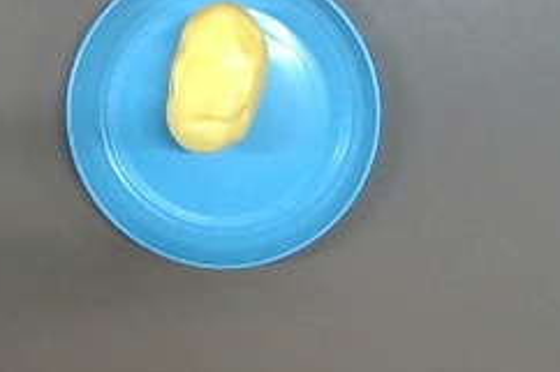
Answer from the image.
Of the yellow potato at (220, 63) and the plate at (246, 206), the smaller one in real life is the yellow potato.
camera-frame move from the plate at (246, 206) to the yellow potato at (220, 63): 1.4 centimeters left, 8.9 centimeters up and 5.9 centimeters back
